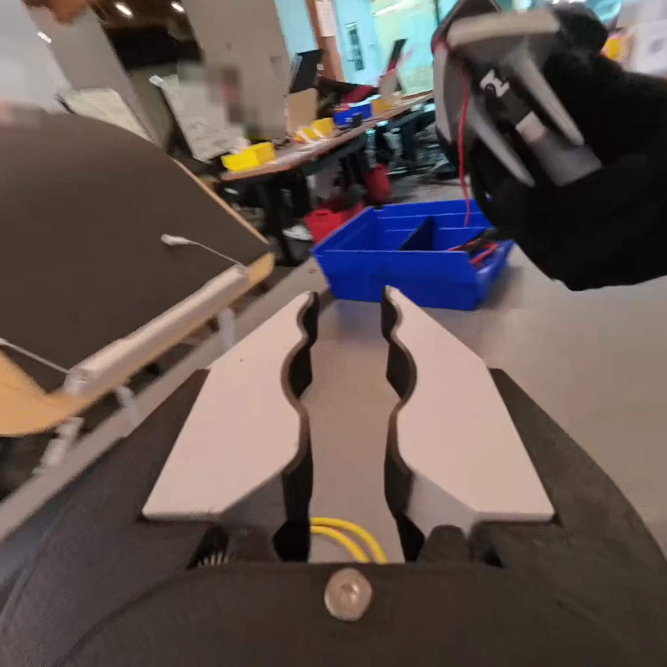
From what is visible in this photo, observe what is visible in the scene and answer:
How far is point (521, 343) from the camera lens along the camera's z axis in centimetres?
46.4

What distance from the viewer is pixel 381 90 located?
11.024 feet

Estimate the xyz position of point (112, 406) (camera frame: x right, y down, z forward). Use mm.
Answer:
(-1123, 374, 1987)

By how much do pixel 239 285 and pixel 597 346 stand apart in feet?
1.38

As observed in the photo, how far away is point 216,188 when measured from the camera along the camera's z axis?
3.17 m

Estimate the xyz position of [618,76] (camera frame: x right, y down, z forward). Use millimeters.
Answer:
(137, -124, 174)

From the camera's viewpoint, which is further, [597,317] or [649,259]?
[597,317]

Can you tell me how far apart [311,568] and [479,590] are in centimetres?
2.2

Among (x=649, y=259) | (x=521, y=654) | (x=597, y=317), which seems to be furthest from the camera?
(x=597, y=317)

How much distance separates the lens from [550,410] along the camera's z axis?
37.2cm

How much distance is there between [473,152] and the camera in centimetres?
19.4

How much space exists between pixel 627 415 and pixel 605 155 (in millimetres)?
267

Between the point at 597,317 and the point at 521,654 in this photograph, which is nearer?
the point at 521,654

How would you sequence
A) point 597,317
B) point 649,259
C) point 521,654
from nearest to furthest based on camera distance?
point 521,654
point 649,259
point 597,317

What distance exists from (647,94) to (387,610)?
0.25 meters

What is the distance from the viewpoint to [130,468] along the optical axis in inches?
2.83

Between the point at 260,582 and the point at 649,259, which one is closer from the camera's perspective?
the point at 260,582

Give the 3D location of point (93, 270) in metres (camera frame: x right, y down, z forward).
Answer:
(-0.244, -0.065, 0.398)

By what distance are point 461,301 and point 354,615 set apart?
0.54m

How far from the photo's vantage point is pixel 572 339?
44.3cm

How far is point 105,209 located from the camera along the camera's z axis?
0.44m

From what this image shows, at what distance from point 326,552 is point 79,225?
0.42 meters

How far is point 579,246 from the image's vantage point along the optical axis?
20.2cm
